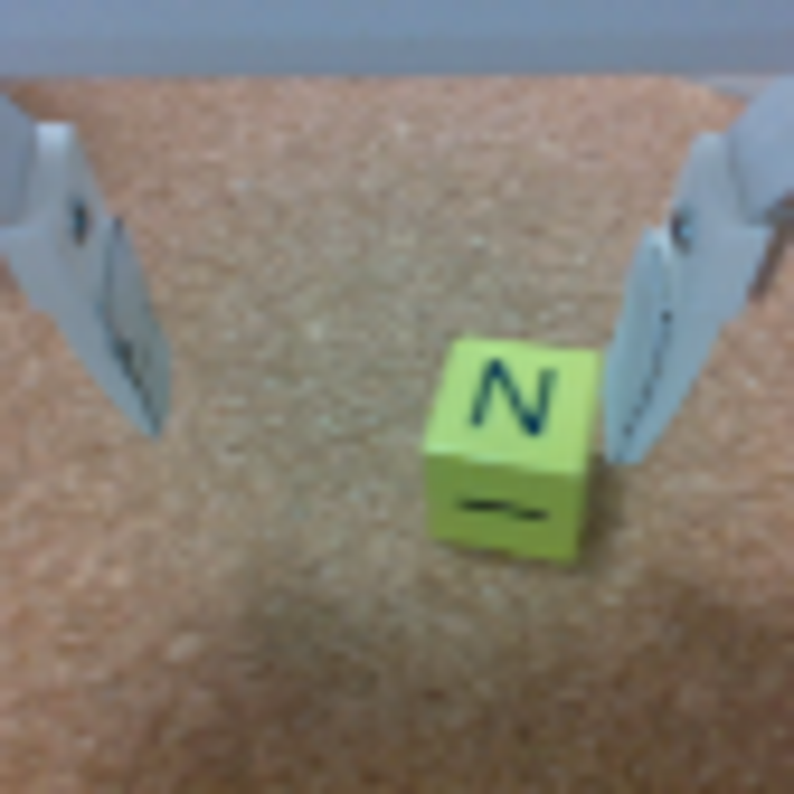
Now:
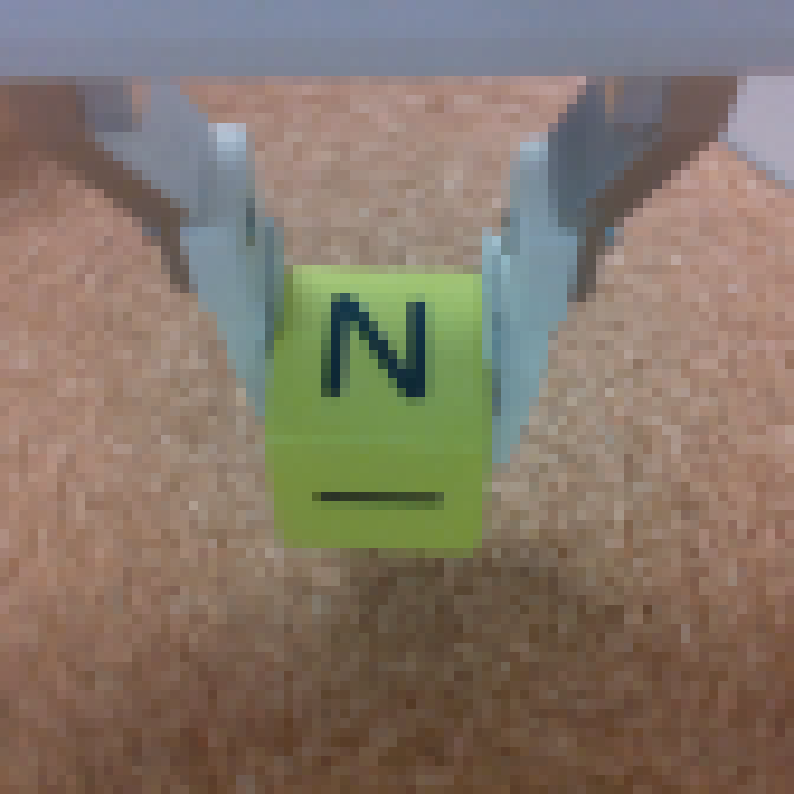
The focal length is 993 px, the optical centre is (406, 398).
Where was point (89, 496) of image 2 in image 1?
[226, 443]
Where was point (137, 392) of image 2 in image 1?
[218, 357]
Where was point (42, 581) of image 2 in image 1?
[224, 515]
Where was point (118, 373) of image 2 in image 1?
[192, 348]
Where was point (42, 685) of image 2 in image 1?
[274, 586]
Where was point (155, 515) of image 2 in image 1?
[292, 439]
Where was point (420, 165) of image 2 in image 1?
[359, 127]
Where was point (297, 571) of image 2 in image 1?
hidden
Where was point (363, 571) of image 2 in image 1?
hidden
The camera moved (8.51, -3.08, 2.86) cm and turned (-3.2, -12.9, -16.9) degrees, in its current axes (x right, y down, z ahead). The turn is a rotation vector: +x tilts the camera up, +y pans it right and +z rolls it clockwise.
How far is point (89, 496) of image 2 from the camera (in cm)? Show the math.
Same point in image 1: (226, 443)
Lens distortion: small
Without the rotation = (226, 443) rotated by (3.2, 12.9, 16.9) degrees = (451, 367)
Parallax in x = 451 - 89 = 362 px
Pixels from centre = 451 - 406 = 45 px
Depth = (focal length · move right - pixels from centre · move ahead) / parallax = (993 · 8.51 - 45 · 2.86) / 362 = (8450.43 - 128.7) / 362 = 8321.73 / 362 = 23.0 cm
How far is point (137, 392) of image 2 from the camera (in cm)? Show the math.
Same point in image 1: (218, 357)
Lens distortion: small
Without the rotation = (218, 357) rotated by (3.2, 12.9, 16.9) degrees = (468, 283)
Parallax in x = 468 - 137 = 331 px
Pixels from centre = 468 - 406 = 62 px
Depth = (focal length · move right - pixels from centre · move ahead) / parallax = (993 · 8.51 - 62 · 2.86) / 331 = (8450.43 - 177.32) / 331 = 8273.11 / 331 = 25.0 cm
